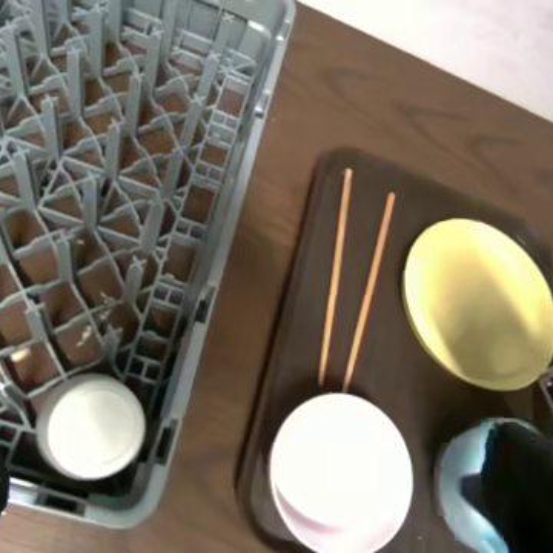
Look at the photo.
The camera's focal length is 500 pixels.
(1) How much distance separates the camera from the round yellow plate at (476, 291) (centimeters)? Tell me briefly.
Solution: Along the camera's viewing axis, the round yellow plate at (476, 291) is 53.3 cm out.
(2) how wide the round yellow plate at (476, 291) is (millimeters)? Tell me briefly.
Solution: The breadth of the round yellow plate at (476, 291) is about 183 mm.
